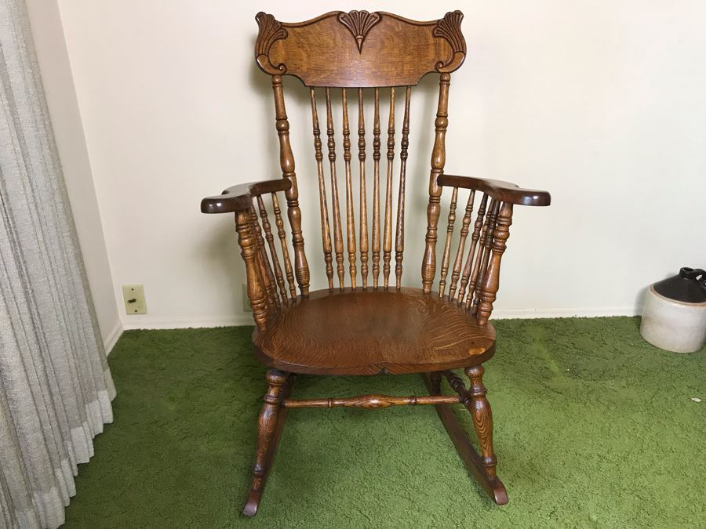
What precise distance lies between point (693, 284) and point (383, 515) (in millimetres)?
1402

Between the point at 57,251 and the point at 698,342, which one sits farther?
the point at 698,342

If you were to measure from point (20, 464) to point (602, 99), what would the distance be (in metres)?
2.04

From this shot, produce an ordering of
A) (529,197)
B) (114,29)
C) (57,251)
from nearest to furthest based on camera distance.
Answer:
(529,197), (57,251), (114,29)

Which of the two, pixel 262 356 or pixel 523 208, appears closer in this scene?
pixel 262 356

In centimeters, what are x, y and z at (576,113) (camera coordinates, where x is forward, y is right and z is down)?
(174, 82, -55)

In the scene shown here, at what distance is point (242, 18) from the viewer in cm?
157

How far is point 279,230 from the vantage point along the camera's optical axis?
1262 millimetres

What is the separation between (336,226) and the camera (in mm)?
1356

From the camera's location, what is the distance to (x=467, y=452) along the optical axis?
1.26m

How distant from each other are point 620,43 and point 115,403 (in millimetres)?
2085

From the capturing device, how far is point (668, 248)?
6.37ft

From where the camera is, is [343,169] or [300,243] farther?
[343,169]

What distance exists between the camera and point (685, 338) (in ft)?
5.70

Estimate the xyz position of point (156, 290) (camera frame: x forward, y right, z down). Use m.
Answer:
(1.89, -0.78, 0.10)

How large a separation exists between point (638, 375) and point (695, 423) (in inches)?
9.6

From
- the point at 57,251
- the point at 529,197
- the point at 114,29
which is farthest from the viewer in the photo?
the point at 114,29

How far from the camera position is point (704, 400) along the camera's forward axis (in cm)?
152

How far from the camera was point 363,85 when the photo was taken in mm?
1351

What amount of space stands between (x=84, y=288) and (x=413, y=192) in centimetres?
113

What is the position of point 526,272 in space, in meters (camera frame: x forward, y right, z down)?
(1.95, 0.71, 0.03)

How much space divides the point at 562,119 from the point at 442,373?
1.04 m

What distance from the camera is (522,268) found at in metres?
1.94
